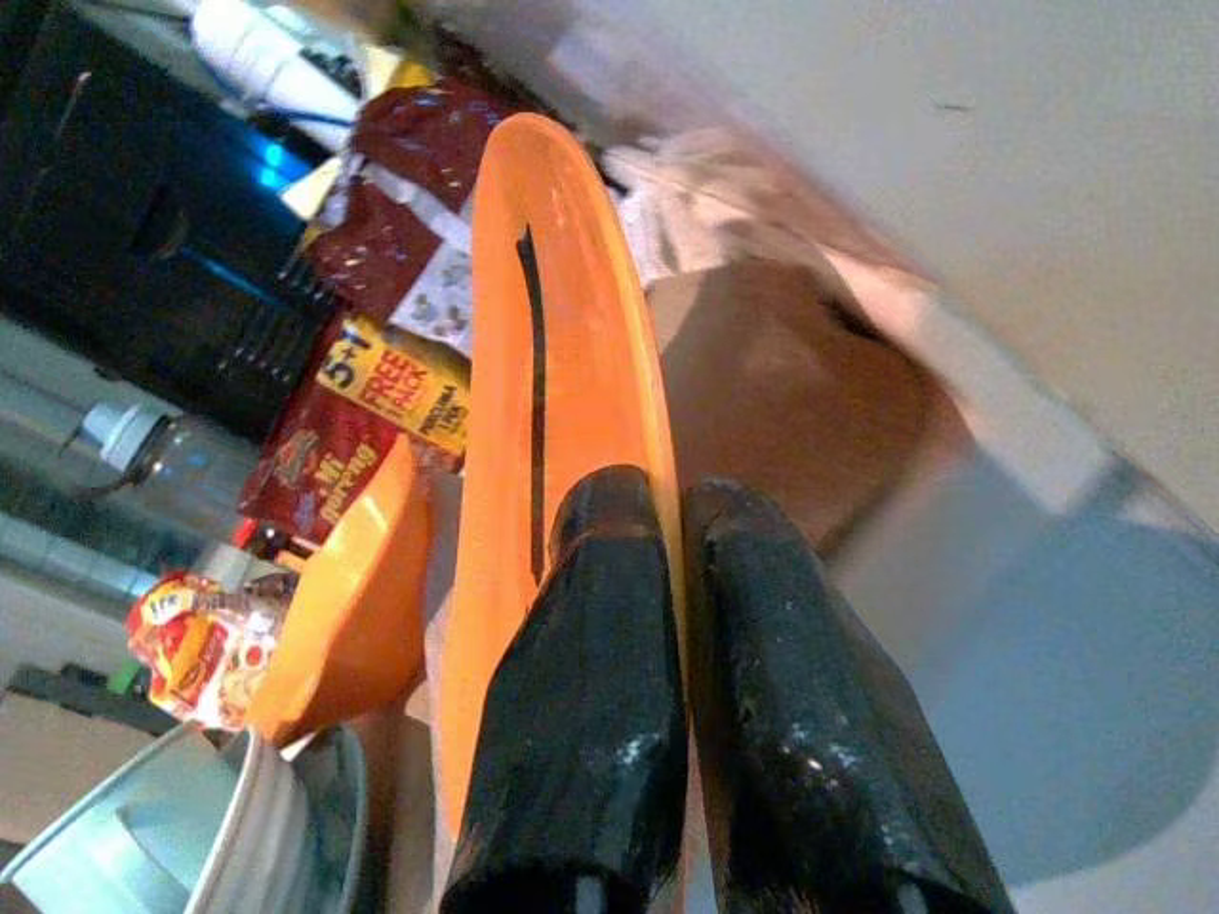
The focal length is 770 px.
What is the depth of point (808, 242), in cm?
19.3
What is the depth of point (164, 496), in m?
0.67
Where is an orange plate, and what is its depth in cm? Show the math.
Pixel: (349, 652)
Edges: (321, 726), (416, 475)
Apparent size = sqrt((416 - 321)^2 + (726 - 475)^2) = 268 px
Actual size ≈ 13.2 cm
Distance = focal length * actual size / apparent size = 770 * 13.2 / 268 = 37.9 cm
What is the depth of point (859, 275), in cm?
16.9
